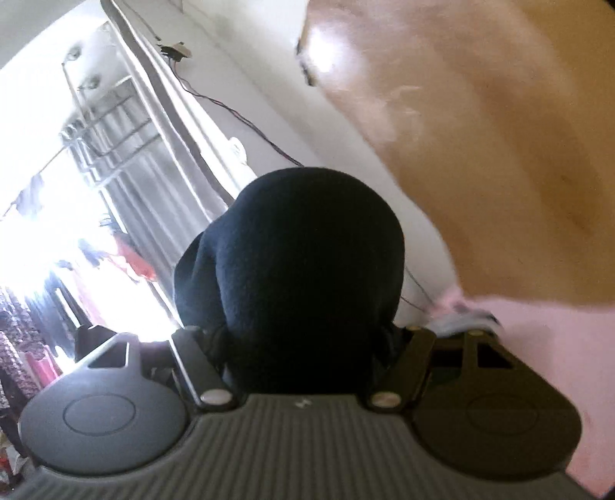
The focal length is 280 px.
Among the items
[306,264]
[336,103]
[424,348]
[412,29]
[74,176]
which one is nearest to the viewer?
[424,348]

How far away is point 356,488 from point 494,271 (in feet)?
1.471

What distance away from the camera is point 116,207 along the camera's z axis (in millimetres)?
1976

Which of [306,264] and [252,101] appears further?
[252,101]

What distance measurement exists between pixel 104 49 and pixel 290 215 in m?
2.430

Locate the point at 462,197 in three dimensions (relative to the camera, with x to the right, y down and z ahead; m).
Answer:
(0.220, -0.078, 0.355)

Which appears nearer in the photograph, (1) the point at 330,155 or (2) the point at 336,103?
(2) the point at 336,103

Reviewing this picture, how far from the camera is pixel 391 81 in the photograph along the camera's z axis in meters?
0.313

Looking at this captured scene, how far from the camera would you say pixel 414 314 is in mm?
641

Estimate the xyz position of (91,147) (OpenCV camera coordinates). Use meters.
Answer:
(-2.007, -0.978, 1.923)

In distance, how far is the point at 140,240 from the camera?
1.998 metres

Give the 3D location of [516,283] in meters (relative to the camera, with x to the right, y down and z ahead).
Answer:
(0.319, 0.047, 0.344)

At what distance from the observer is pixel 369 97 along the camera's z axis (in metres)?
0.372

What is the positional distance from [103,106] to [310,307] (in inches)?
114.64

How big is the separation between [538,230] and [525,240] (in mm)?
30

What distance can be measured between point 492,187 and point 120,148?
8.708ft

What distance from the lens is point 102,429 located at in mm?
37

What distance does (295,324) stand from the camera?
0.096m

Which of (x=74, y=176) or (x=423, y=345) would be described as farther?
(x=74, y=176)

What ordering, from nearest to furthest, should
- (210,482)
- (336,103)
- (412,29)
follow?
(210,482)
(412,29)
(336,103)

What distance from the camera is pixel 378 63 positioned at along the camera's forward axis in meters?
0.305

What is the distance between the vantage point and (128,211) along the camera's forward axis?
78.41 inches

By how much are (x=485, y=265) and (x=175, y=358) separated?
453mm
